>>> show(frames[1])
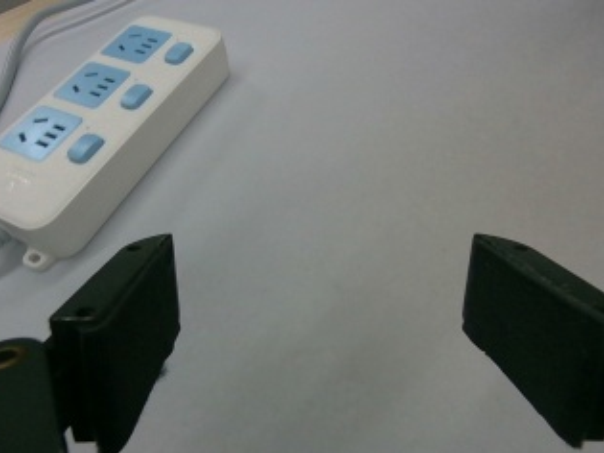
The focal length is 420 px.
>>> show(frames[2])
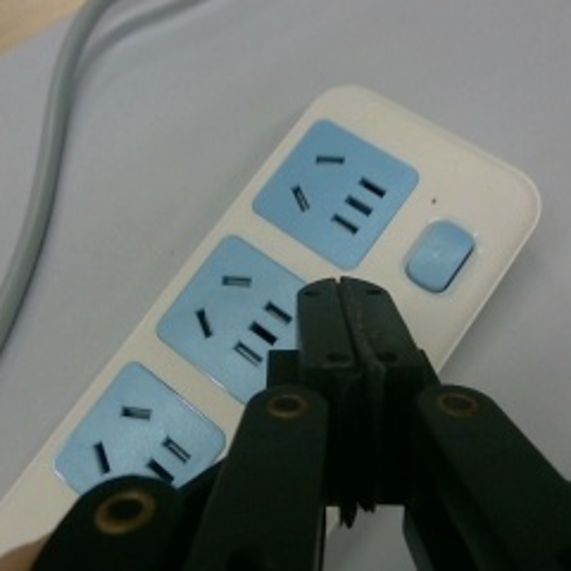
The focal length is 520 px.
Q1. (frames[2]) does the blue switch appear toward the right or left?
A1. right

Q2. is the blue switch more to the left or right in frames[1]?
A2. left

